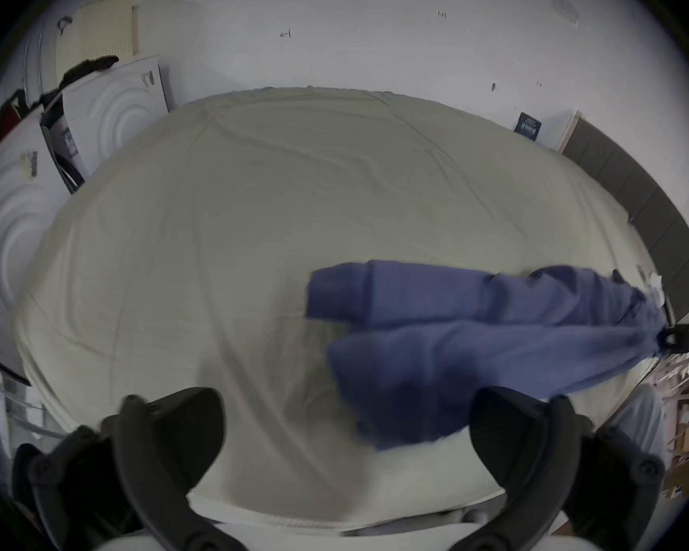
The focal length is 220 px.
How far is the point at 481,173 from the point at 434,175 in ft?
0.342

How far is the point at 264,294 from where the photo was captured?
161 millimetres

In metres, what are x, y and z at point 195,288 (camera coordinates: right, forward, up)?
(-0.125, 0.161, -0.010)

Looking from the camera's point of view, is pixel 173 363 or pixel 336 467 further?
pixel 173 363

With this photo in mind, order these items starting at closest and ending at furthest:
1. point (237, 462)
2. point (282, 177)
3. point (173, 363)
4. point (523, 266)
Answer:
1. point (237, 462)
2. point (173, 363)
3. point (523, 266)
4. point (282, 177)

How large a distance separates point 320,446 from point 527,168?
60.3cm

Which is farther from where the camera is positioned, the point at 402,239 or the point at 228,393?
the point at 402,239

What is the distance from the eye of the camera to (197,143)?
339 millimetres

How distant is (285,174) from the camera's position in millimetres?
253

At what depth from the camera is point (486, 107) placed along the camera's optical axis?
2.561 ft

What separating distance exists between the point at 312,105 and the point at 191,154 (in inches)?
12.90

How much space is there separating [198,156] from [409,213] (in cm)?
36.0

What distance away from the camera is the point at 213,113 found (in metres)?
0.494

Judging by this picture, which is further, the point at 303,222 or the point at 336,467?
the point at 303,222

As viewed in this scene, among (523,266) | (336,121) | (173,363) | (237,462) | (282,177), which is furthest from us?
(336,121)

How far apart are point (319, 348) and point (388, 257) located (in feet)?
0.307

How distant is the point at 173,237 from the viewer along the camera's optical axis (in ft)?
0.635

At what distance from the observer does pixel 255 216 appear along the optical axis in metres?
0.209

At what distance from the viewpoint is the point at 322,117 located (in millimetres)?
392

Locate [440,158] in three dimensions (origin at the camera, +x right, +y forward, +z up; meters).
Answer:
(0.153, 0.306, 0.189)

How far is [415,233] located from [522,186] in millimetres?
285

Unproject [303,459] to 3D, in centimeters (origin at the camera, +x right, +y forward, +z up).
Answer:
(-2.4, 10.0, -10.6)

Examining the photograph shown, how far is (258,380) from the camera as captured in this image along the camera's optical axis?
0.125 metres
